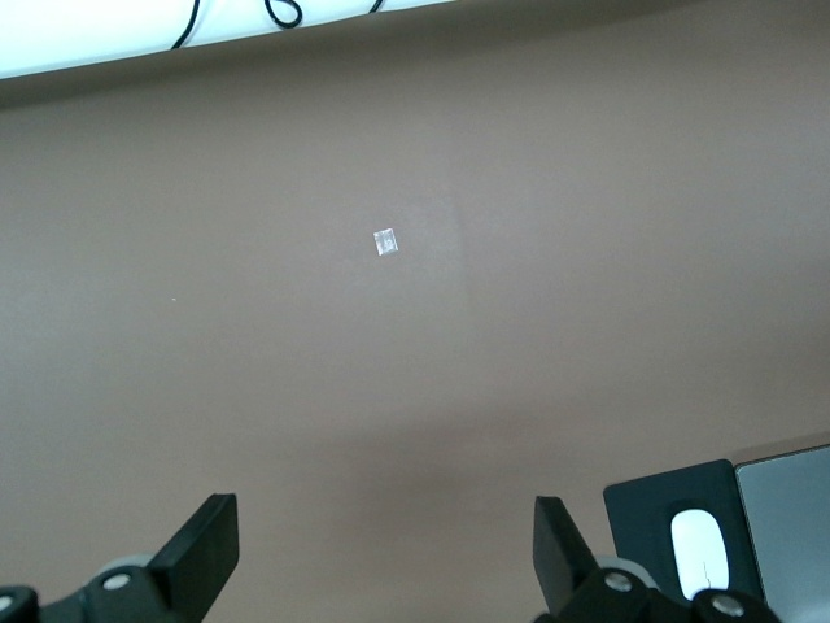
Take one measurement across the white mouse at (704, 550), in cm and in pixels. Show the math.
Actual size ≈ 6.1 cm
Edges: (674, 557), (724, 547)
Size in the image = sqrt((724 - 674)^2 + (557 - 547)^2) = 51 px
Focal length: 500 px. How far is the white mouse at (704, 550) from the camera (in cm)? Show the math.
Depth = focal length * actual size / size in the image = 500 * 6.1 / 51 = 59.8 cm
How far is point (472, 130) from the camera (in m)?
0.618
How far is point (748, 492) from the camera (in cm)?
61.1
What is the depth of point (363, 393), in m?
0.632
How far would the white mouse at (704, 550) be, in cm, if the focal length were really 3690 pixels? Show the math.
Depth = focal length * actual size / size in the image = 3690 * 6.1 / 51 = 441.4 cm
